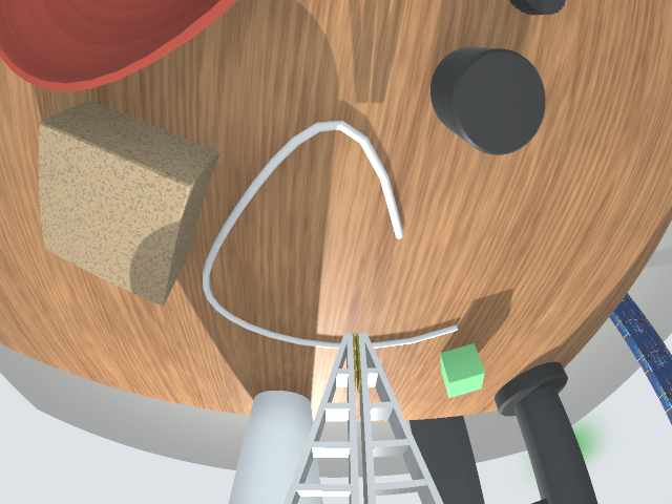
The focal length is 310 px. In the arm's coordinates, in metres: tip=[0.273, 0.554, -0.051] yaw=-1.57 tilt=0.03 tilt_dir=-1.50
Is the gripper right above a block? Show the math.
Block: pixel (462, 370)
Where the gripper would land: (349, 279)
Gap right in the image ≈ 0.088 m
Gap up in the image ≈ -0.076 m
Image right, in the arm's axes = (cos(yaw), sin(yaw)) = (cos(-1.57), sin(-1.57)) = (0.001, -1.000)
Image up, in the arm's axes = (-sin(yaw), cos(yaw)) = (1.000, 0.001)
Move = gap right × image right + gap up × image up = 0.088 × (0.001, -1.000) + (-0.076) × (1.000, 0.001) = (-0.076, -0.088) m
New position = tip + move = (0.273, 0.554) + (-0.076, -0.088) = (0.197, 0.466) m
Length of the move = √((-0.076)² + (-0.088)²) = 0.116 m
Lined up (within 0.02 m)? 0.116 ≥ 0.02, so no
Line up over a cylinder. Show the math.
Cylinder: pixel (489, 98)
Where the gripper would land: (349, 279)
Gap right in the image ≈ 0.046 m
Gap up in the image ≈ 0.107 m
Image right, in the arm's axes = (cos(yaw), sin(yaw)) = (cos(-1.57), sin(-1.57)) = (0.001, -1.000)
Image up, in the arm's axes = (-sin(yaw), cos(yaw)) = (1.000, 0.001)
Move = gap right × image right + gap up × image up = 0.046 × (0.001, -1.000) + 0.107 × (1.000, 0.001) = (0.107, -0.046) m
New position = tip + move = (0.273, 0.554) + (0.107, -0.046) = (0.380, 0.508) m
Length of the move = √(0.107² + (-0.046)²) = 0.116 m
Lined up already (within 0.02 m)? 0.116 ≥ 0.02, so no
